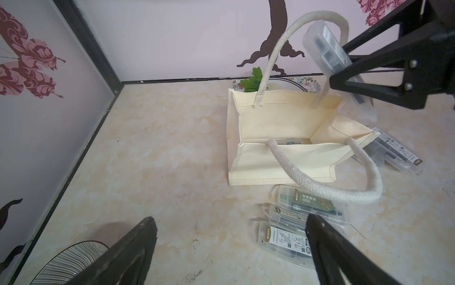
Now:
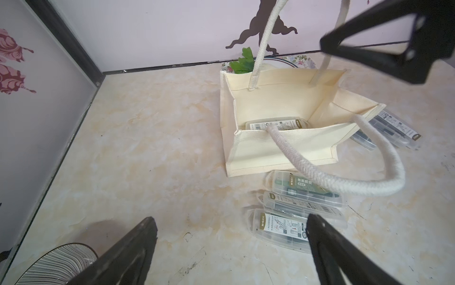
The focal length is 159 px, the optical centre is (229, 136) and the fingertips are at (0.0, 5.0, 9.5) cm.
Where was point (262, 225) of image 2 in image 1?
[268, 238]
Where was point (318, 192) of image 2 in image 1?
[322, 209]
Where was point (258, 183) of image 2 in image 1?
[264, 196]
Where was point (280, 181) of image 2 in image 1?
[286, 196]
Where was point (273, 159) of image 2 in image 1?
[274, 172]
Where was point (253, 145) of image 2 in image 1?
[254, 157]
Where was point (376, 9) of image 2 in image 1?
[374, 56]
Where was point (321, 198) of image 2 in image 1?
[325, 215]
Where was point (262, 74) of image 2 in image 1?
[266, 94]
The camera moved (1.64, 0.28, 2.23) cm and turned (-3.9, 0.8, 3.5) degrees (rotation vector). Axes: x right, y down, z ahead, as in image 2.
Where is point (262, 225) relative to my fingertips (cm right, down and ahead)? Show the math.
Match in image 1: (268, 238)
Lens distortion: small
Corrected for the turn = (268, 238) rotated by (3.9, -0.8, -3.5) degrees = (270, 221)
Parallax in x = 270 - 262 = 8 px, too small to triangulate
Depth ≈ 26.1 cm
Right of the camera ≈ 5.5 cm
Down from the camera ≈ 13.7 cm
Offset = (right, down, depth) - fingertips = (5.5, 13.7, 26.1) - (0.0, 5.0, 9.5) = (5.5, 8.7, 16.6) cm
Between the fingers? no
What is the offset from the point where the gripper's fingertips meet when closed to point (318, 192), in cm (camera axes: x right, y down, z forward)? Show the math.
Match in image 1: (322, 209)
Lens distortion: small
Corrected for the turn = (322, 209) rotated by (3.9, -0.8, -3.5) degrees = (320, 190)
Parallax in x = 320 - 318 = 2 px, too small to triangulate
Depth ≈ 28.8 cm
Right of the camera ≈ 16.2 cm
Down from the camera ≈ 9.5 cm
Offset = (right, down, depth) - fingertips = (16.2, 9.5, 28.8) - (0.0, 5.0, 9.5) = (16.2, 4.5, 19.3) cm
Between the fingers? no
